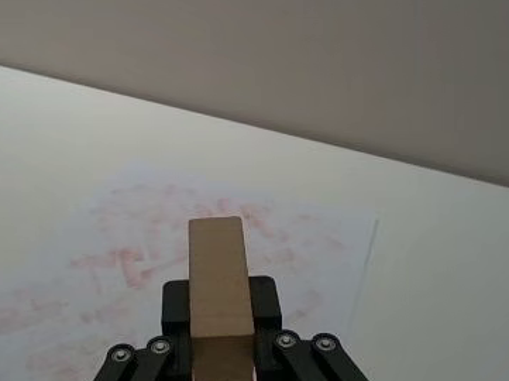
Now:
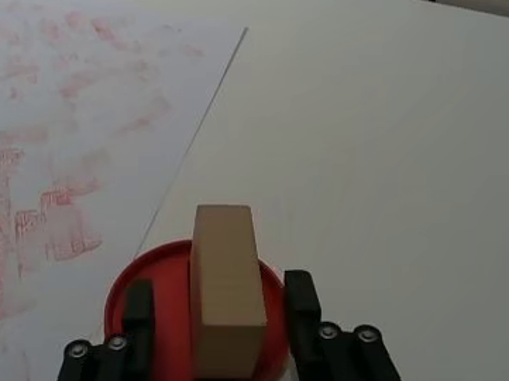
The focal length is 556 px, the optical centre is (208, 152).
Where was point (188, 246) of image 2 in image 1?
out of view
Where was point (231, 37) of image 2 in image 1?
[365, 228]
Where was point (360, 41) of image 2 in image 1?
[484, 237]
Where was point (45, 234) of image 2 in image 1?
out of view
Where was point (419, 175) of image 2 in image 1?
out of view
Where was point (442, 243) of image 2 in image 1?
out of view
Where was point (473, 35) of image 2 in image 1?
out of view
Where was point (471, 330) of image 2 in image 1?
out of view
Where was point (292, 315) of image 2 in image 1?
on the gripper
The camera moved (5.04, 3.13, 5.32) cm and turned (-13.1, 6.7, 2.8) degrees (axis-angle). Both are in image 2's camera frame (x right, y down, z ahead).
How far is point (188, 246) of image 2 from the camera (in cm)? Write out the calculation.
Match in image 1: out of view, so can't triangulate
Depth by eye ≈ 20.7 cm
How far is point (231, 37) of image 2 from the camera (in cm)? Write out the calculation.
Match in image 1: (365, 228)
Lens distortion: small
Without the rotation = (365, 228) rotated by (13.1, -6.7, -2.8) degrees = (296, 94)
Shift in x = 296 − 231 = 65 px
Pixels from centre = 296 − 208 = 88 px
Depth = (focal length × move right − pixels from centre × move ahead) ÷ shift = (556 × 5.04 − 88 × 5.32) ÷ 65 = (2802.24 − 468.16) ÷ 65 = 2334.08 ÷ 65 = 35.9 cm
